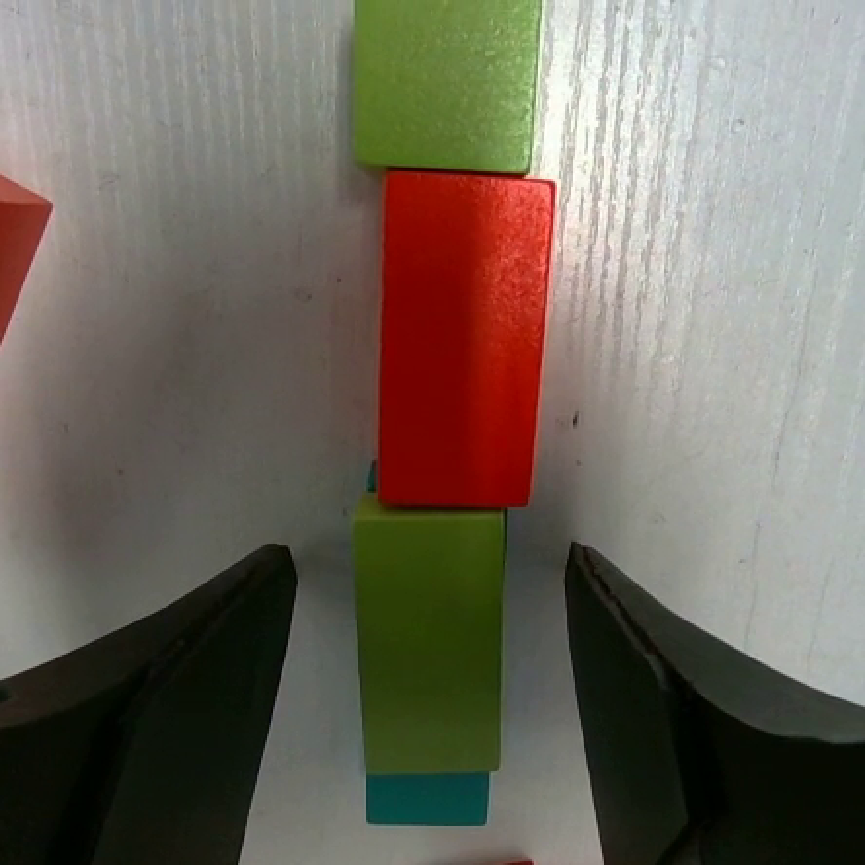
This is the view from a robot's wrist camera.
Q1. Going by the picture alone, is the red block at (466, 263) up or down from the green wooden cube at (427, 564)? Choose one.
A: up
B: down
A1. A

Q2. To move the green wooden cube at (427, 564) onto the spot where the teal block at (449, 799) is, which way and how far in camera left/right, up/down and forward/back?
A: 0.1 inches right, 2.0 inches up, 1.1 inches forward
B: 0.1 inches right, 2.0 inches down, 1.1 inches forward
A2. B

